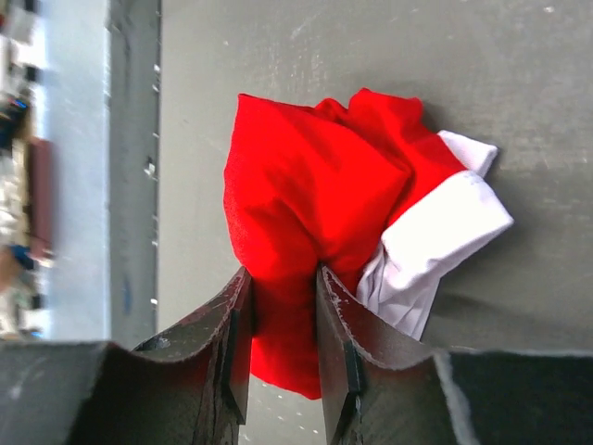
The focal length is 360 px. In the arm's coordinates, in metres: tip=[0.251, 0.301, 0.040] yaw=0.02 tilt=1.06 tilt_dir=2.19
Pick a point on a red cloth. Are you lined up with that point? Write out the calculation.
Red cloth: pixel (320, 178)
Where the gripper would land, going straight down: (333, 266)
Offset right in the image ~ 0.024 m (as if seen from straight overhead; perspective puts the point's pixel left of the landing spot)
Offset up in the image ~ 0.038 m
Image right, in the arm's axes = (cos(yaw), sin(yaw)) = (cos(0.02), sin(0.02)) = (1.000, 0.020)
Image up, in the arm's axes = (-sin(yaw), cos(yaw)) = (-0.020, 1.000)
Move = offset right * image right + offset up * image up = 0.024 * (1.000, 0.020) + 0.038 * (-0.020, 1.000) = (0.023, 0.038) m
New position = tip + move = (0.251, 0.301) + (0.023, 0.038) = (0.274, 0.339) m
Length of the move = sqrt(0.023**2 + 0.038**2) = 0.044 m
Lined up (within 0.02 m)? 0.044 >= 0.02, so no
